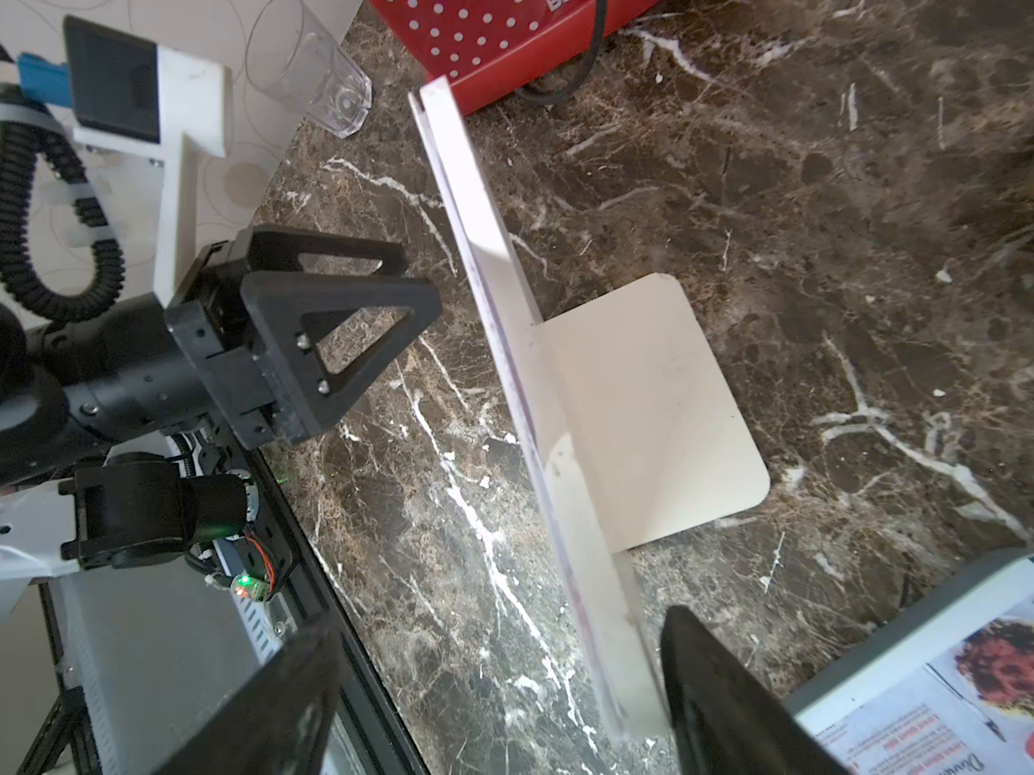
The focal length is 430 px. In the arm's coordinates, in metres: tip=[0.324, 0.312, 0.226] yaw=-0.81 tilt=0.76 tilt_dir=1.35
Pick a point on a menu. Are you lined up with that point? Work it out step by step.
Menu: at (1011, 703)
Spot straight below the gripper: (652, 517)
Offset right in the image ≈ 0.153 m
Offset up in the image ≈ -0.067 m
Image right, in the arm's axes = (cos(yaw), sin(yaw)) = (cos(-0.81), sin(-0.81)) = (0.689, -0.724)
Image up, in the arm's axes = (-sin(yaw), cos(yaw)) = (0.724, 0.689)
Move = offset right × image right + offset up × image up = 0.153 × (0.689, -0.724) + (-0.067) × (0.724, 0.689) = (0.057, -0.157) m
New position = tip + move = (0.324, 0.312) + (0.057, -0.157) = (0.381, 0.155) m
Distance to move = √(0.057² + (-0.157)²) = 0.167 m
Lined up (within 0.02 m)? 0.167 ≥ 0.02, so no
